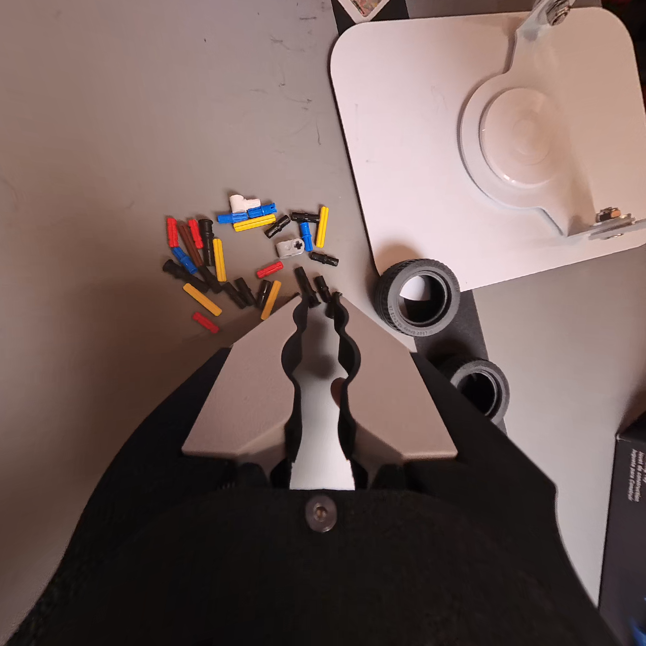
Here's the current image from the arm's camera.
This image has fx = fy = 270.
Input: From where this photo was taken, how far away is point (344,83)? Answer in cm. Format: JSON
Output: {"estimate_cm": 15.9}
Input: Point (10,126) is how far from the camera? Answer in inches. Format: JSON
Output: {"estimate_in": 5.3}
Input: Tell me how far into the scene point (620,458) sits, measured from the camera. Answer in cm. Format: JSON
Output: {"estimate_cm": 19.2}
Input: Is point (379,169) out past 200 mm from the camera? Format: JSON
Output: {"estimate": false}
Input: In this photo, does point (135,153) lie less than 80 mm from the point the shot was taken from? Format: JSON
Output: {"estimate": false}
